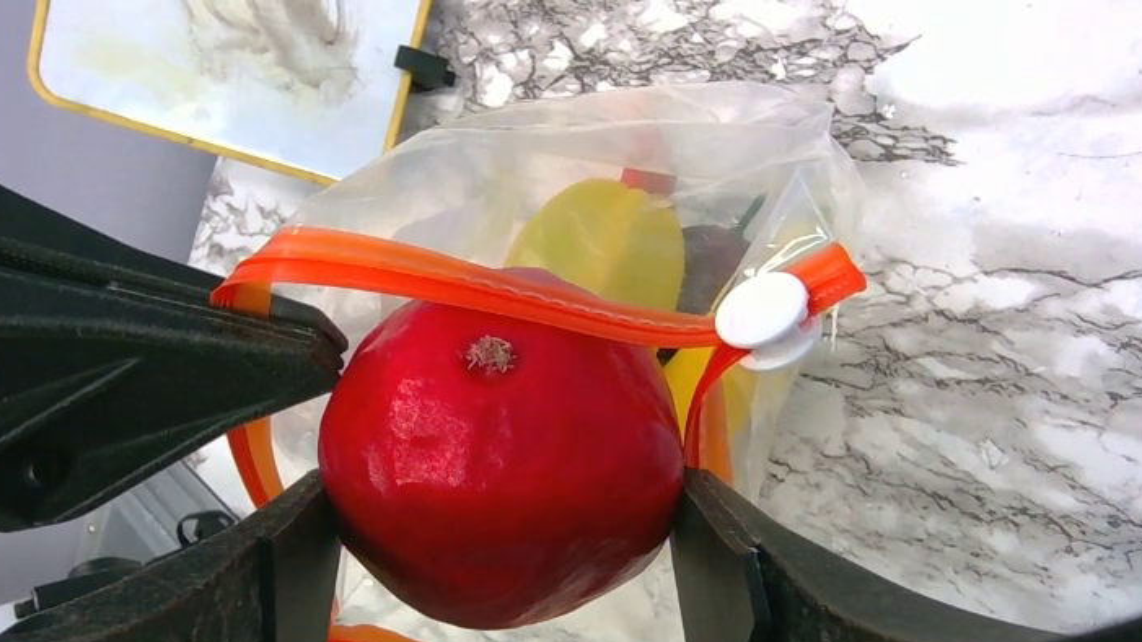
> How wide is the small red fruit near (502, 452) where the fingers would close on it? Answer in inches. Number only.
2.5
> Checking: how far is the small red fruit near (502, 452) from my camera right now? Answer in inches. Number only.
4.4
